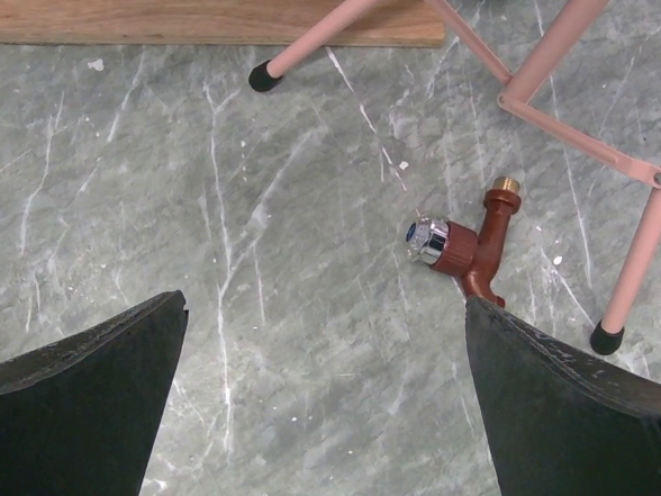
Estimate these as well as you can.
Range to point (326,391)?
Answer: Approximately 341 millimeters
Range to point (444,14)?
Answer: Approximately 411 millimeters
Range to point (646,86)?
Answer: Approximately 425 millimeters
Range to point (561,113)?
Answer: Approximately 412 millimeters
